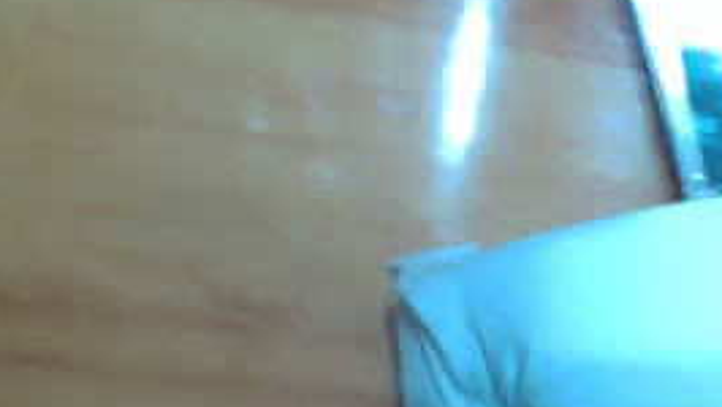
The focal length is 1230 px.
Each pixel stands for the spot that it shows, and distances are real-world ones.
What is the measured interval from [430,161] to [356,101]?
2.6cm

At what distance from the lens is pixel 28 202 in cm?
34.2

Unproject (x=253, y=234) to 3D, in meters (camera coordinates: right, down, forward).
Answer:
(-0.029, 0.008, 0.338)

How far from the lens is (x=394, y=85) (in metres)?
0.337

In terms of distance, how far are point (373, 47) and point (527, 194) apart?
0.192 ft

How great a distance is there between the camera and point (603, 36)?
334 millimetres

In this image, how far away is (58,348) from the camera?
34.0 centimetres

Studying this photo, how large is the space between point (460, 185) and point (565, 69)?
0.044 m

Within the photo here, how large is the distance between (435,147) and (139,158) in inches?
3.16

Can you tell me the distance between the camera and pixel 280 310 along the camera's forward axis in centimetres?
33.7

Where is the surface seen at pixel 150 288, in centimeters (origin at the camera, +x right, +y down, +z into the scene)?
(-5.6, 2.3, 33.9)

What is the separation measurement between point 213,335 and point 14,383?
54 mm

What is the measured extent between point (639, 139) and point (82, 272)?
0.155 m

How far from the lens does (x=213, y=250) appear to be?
0.338 m

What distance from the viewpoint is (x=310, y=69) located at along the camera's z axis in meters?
0.339

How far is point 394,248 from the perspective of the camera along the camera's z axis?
1.100 feet

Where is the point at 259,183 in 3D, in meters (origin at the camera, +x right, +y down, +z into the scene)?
(-0.028, -0.006, 0.338)

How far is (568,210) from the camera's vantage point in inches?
13.11
